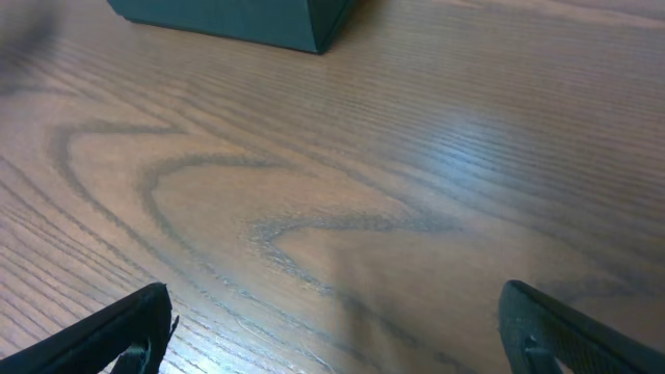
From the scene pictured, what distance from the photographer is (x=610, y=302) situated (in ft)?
0.512

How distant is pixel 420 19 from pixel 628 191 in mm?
180

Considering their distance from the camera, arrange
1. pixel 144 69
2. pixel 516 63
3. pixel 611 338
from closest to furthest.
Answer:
pixel 611 338, pixel 516 63, pixel 144 69

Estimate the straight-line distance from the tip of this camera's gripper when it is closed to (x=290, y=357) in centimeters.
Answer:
8.9

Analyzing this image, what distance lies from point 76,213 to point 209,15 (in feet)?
0.577

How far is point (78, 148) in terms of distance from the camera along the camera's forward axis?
0.824ft

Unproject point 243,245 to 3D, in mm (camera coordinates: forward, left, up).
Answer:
(196, 50, -35)

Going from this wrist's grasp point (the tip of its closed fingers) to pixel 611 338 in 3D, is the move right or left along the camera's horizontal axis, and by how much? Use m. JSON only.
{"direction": "right", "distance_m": 0.053}

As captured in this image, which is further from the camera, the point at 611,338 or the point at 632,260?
the point at 632,260

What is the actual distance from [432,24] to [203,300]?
24.9 centimetres

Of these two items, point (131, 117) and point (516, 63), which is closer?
point (516, 63)

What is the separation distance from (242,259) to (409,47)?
19.0 cm

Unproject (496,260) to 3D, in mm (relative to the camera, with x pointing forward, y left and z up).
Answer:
(172, -85, -38)

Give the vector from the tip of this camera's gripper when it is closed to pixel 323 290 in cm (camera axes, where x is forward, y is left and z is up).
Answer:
(8.3, 0.3, -2.0)

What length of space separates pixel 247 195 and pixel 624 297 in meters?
0.202

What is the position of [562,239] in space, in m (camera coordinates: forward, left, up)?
(0.172, -0.120, -0.028)

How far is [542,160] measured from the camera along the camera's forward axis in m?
0.193

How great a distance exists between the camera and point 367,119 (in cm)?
22.4

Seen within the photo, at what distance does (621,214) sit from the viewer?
17.3cm

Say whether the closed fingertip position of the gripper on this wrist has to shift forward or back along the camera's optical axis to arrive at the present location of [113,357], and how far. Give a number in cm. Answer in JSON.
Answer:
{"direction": "back", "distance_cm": 2.3}

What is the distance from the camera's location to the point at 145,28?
0.307m

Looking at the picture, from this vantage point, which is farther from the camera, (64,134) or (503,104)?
(64,134)

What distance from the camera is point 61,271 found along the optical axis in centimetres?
20.5

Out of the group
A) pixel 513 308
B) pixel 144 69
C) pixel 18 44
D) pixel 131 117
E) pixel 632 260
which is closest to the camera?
pixel 513 308

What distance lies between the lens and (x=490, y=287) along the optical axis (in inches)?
6.56

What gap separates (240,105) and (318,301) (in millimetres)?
151

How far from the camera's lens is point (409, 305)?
16.8 cm
